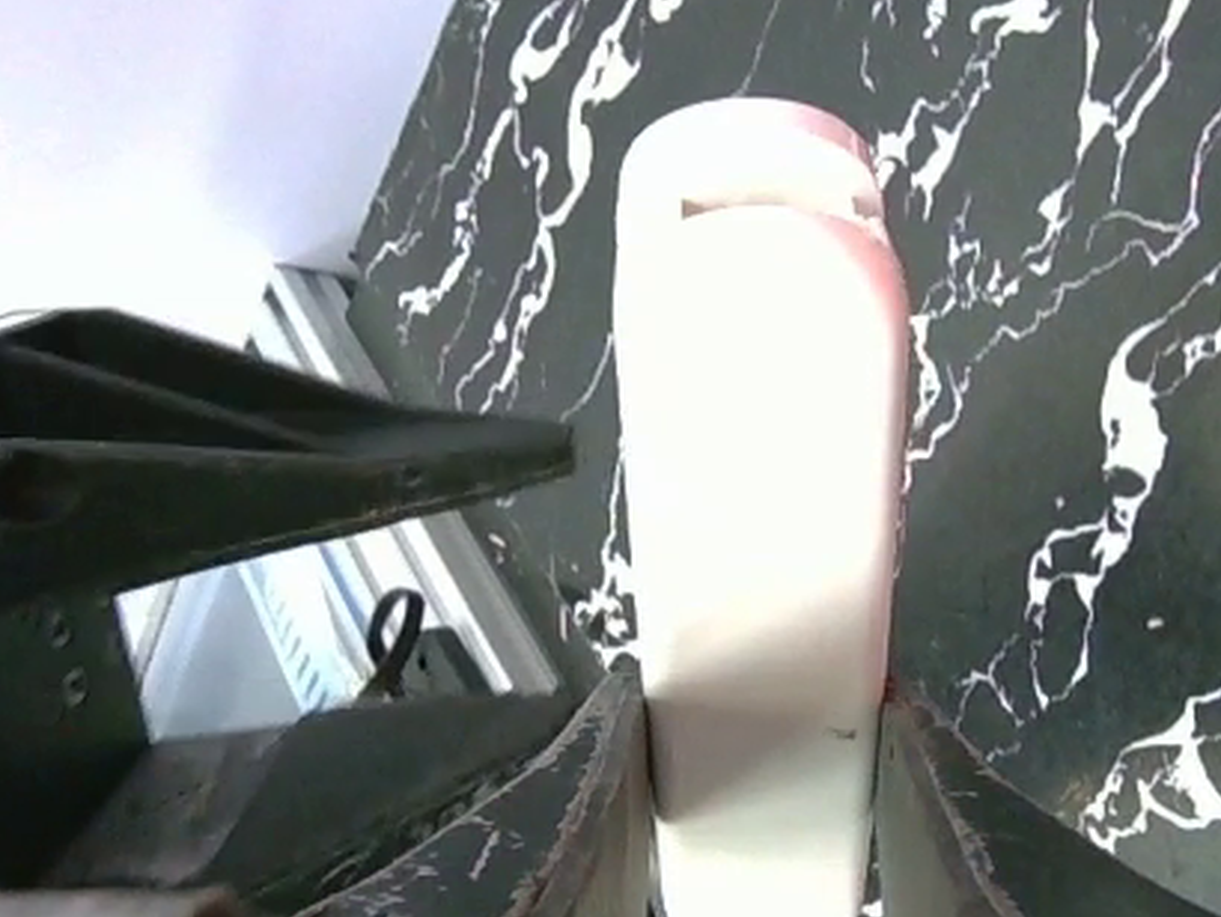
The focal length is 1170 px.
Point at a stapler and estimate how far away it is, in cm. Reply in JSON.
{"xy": [751, 525], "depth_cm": 11.9}
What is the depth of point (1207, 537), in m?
0.247
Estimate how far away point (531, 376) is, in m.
0.407
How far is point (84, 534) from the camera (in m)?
0.131
